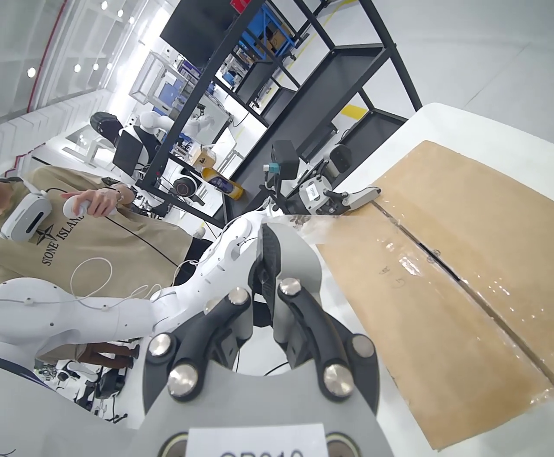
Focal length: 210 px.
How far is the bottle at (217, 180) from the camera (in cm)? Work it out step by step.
Real size ≈ 17.9 cm
Edges: (202, 171), (241, 195)
Size in pixels = √((241 − 202)² + (195 − 171)²) = 46 px
Distance from the camera = focal length × real size ÷ size in pixels = 210 × 17.9 ÷ 46 = 81.7 cm
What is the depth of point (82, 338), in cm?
37.5
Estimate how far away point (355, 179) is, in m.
0.601
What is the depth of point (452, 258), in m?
0.229
